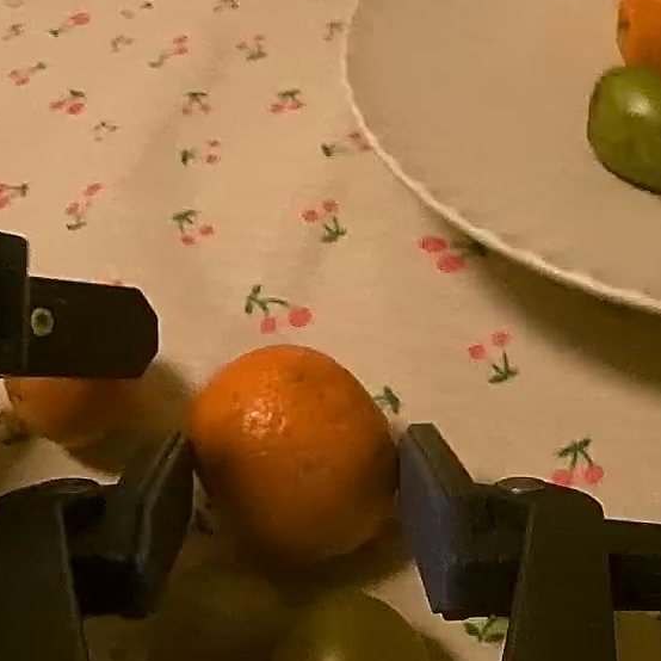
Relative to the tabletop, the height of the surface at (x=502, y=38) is 0.7 in.
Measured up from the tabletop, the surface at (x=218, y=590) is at 0.6 in.
